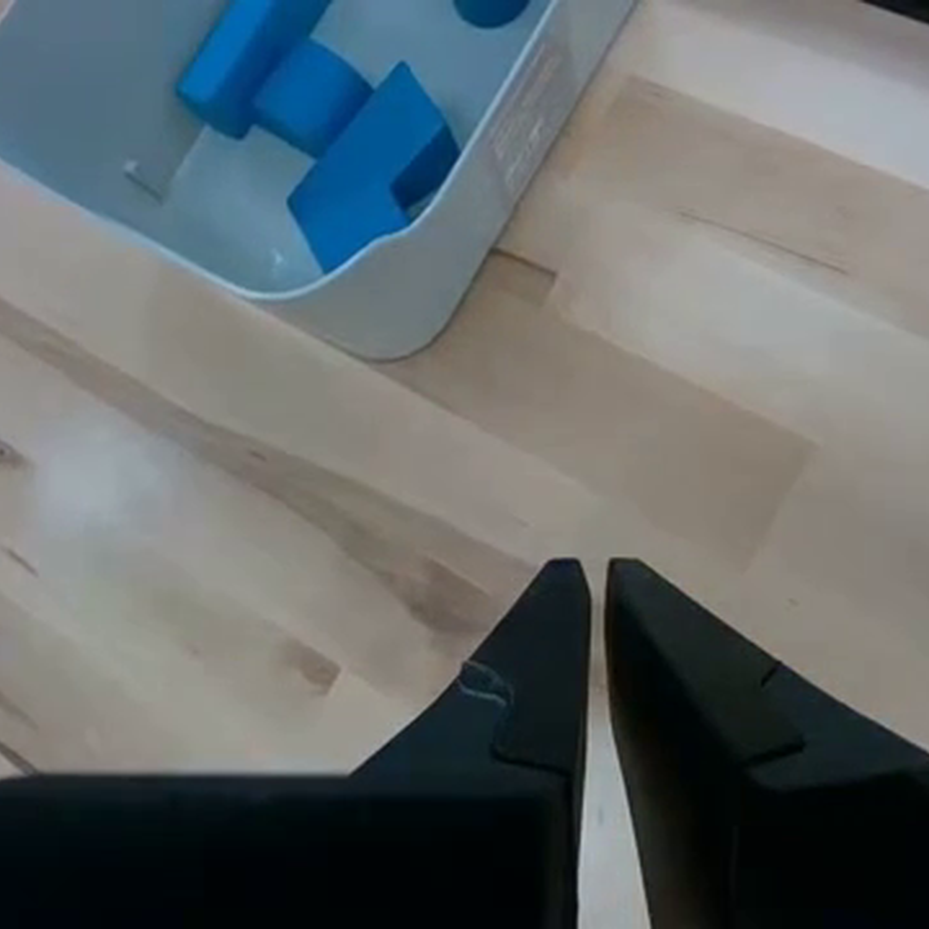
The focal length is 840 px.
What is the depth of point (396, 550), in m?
0.269
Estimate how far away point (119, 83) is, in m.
0.273
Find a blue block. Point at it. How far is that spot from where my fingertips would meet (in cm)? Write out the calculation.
Where the fingertips would meet: at (611, 603), depth ≈ 10.9 cm
Blue block: at (313, 94), depth ≈ 28.4 cm
Ahead = object depth - fingertip depth = 28.4 - 10.9 = 17.5 cm
Right of the fingertips ≈ -8.4 cm
Down from the fingertips ≈ -14.3 cm
Straight-line distance = sqrt(ahead^2 + right^2 + down^2) = sqrt(17.5^2 + (-8.4)^2 + (-14.3)^2) = 24.1 cm
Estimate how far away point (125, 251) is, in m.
0.311
